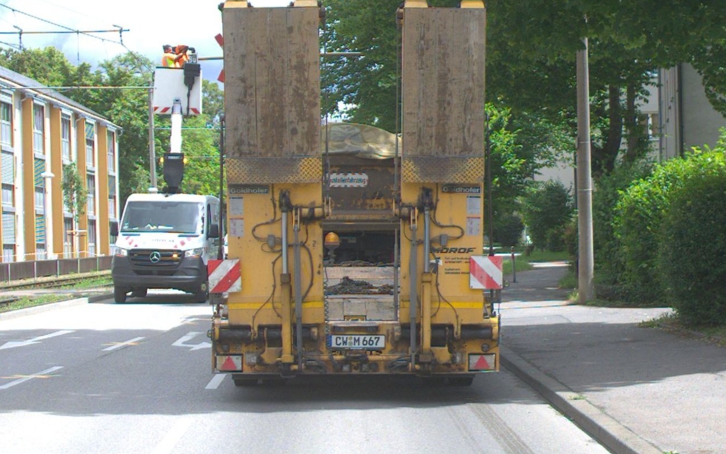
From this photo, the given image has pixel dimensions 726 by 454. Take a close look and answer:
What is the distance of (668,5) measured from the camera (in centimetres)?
2121

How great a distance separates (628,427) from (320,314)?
3290 millimetres

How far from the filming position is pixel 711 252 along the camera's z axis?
77.9 ft

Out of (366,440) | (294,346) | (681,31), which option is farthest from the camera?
(681,31)

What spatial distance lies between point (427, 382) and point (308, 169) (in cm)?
209

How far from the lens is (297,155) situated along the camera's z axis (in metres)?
16.2

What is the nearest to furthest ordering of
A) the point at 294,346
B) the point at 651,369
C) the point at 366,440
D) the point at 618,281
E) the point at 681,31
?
the point at 366,440
the point at 294,346
the point at 651,369
the point at 681,31
the point at 618,281

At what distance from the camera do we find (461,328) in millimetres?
16435

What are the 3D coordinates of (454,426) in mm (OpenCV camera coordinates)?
(735, 1594, 15477)

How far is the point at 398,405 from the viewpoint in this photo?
674 inches

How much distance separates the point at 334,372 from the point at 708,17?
688 centimetres

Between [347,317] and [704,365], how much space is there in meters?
4.47

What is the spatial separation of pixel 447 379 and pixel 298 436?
2066 mm

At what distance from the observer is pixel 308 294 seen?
1637 cm

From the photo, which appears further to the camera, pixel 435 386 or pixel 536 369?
pixel 536 369

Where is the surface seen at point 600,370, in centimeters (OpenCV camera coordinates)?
(244, 147, 1982)

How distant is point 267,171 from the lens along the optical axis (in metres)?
16.2

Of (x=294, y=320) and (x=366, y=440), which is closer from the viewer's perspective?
(x=366, y=440)

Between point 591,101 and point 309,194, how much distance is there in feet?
80.3

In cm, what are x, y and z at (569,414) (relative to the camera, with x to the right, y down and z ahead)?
(175, 158, 1630)

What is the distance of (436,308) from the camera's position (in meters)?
16.3

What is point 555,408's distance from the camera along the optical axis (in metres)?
16.9
